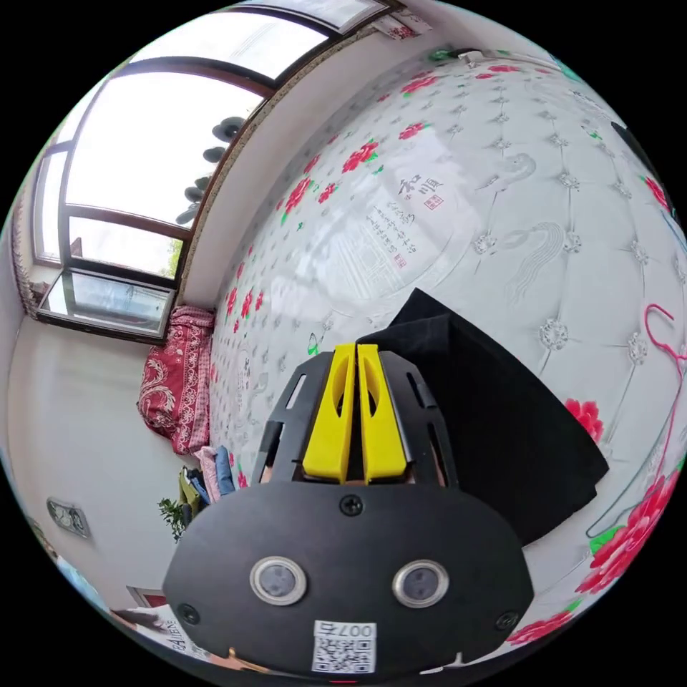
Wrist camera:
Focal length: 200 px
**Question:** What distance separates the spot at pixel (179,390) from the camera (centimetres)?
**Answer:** About 136.0 centimetres.

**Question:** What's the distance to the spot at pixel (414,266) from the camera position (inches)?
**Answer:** About 11.9 inches.

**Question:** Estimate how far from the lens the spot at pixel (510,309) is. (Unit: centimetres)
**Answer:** About 19.0 centimetres.

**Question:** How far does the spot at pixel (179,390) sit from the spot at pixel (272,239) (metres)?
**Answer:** About 1.432 metres.

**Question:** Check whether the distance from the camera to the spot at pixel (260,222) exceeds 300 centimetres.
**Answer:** No.

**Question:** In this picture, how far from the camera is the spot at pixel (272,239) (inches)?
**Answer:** About 34.7 inches.

